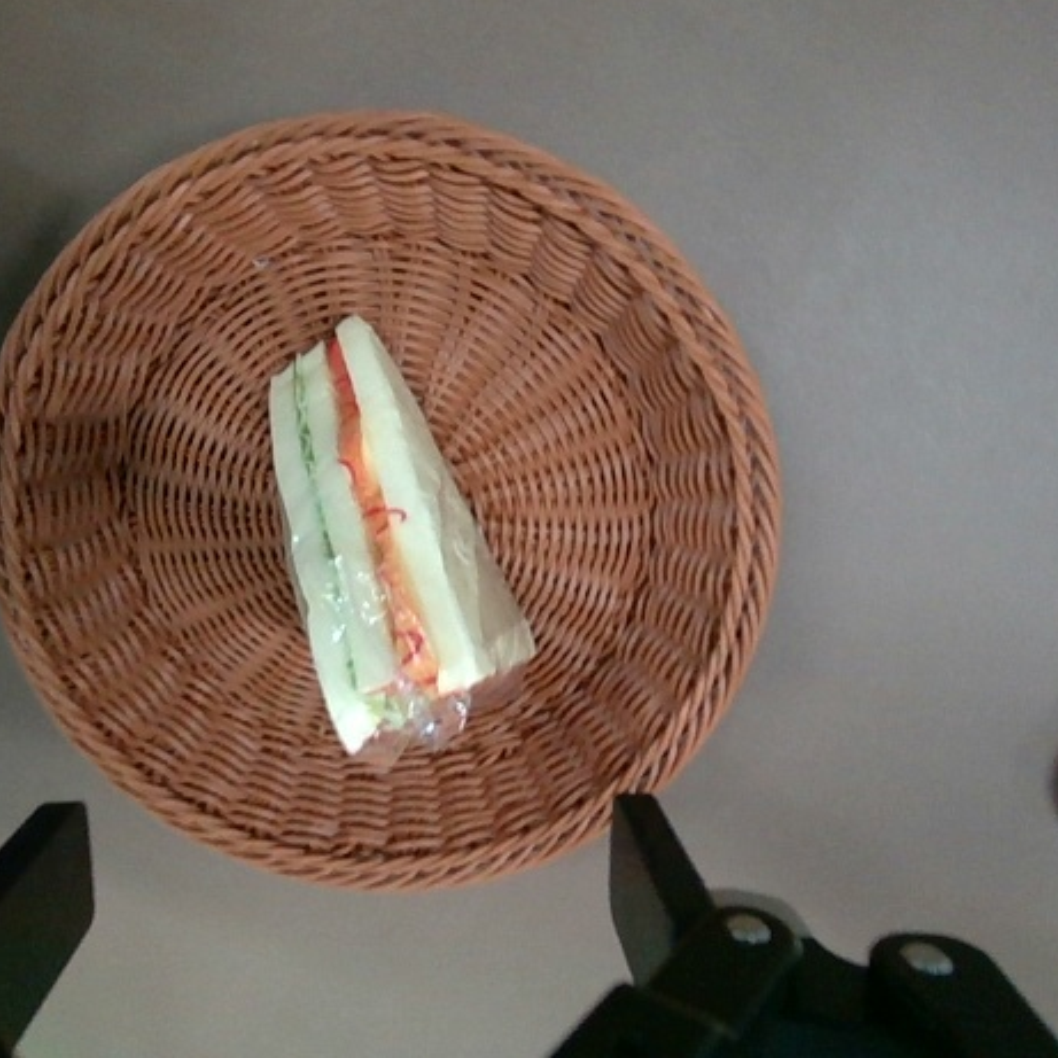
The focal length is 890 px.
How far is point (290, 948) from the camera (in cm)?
43.8
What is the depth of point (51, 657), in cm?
34.3
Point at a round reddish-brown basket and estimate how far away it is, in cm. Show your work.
Location: (574, 368)
Edges: (378, 113), (378, 887)
Size in pixels = 887 − 113 = 774 px
Actual size ≈ 29.0 cm
Depth = focal length × actual size ÷ size in pixels = 890 × 29.0 ÷ 774 = 33.3 cm
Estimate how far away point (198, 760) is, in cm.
37.0
